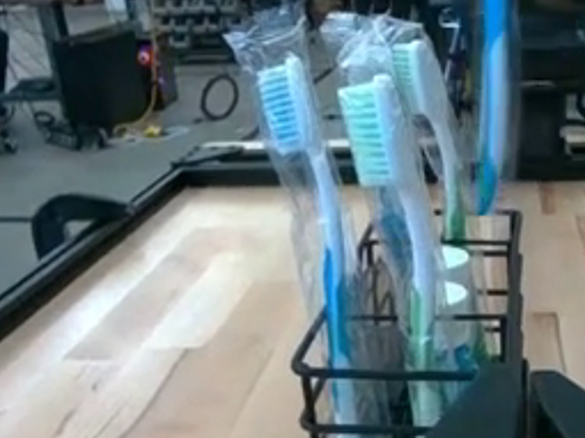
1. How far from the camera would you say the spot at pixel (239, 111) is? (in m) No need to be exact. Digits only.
3.75
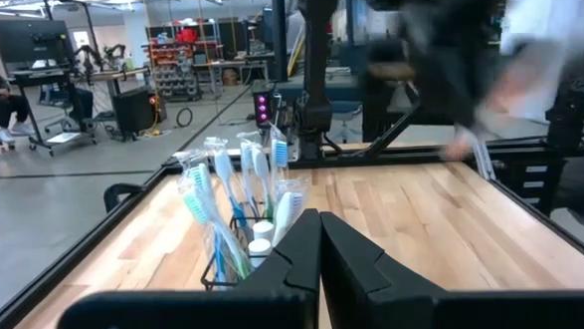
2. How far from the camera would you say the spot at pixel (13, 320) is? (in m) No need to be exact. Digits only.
0.38
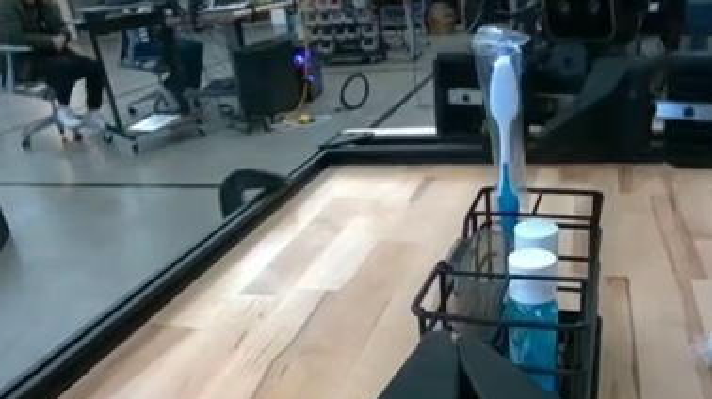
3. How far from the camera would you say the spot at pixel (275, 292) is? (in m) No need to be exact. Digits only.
0.52
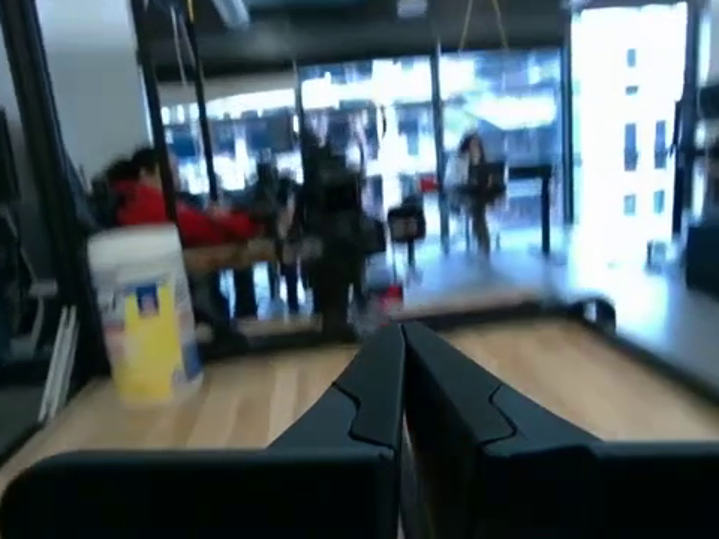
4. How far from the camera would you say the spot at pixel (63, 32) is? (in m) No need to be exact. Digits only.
3.19
